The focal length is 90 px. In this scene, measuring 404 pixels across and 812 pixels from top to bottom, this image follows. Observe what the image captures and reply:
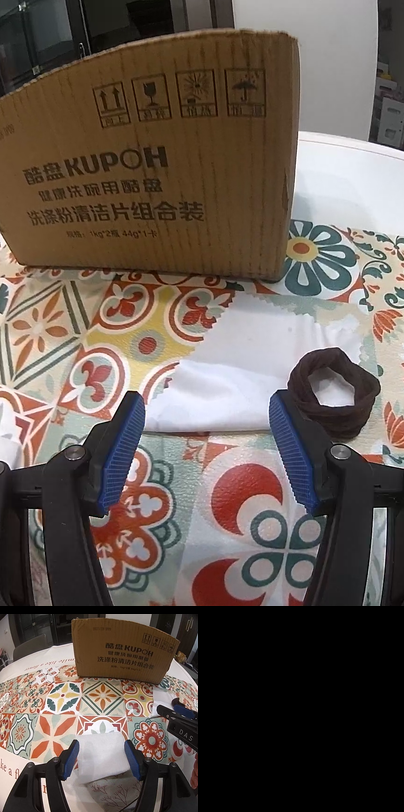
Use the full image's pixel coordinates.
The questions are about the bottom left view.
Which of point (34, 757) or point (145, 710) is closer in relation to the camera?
point (34, 757)

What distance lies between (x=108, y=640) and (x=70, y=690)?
13.7 cm

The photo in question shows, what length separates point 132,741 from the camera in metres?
0.14

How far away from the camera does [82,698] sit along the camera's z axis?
0.627 ft

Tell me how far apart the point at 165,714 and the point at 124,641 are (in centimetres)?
15.3

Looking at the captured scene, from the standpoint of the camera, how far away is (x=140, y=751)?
3.43 inches

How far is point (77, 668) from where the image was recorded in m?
0.20

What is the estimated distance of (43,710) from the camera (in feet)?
0.58

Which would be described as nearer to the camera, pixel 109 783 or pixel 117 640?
pixel 109 783

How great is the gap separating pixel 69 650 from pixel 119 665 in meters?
0.32

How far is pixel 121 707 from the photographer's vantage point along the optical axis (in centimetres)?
18.1

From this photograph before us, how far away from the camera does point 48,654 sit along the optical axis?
356 millimetres

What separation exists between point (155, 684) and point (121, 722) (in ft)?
0.57

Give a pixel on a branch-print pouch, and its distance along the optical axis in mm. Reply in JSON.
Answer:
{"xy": [118, 792], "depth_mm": 90}

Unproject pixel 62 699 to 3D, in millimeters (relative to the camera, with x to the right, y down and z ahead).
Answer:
(-80, -29, 191)

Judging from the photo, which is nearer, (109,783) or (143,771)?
(143,771)

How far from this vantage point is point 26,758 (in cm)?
12.2

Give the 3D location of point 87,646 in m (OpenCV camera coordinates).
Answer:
(-0.024, -0.133, 0.151)
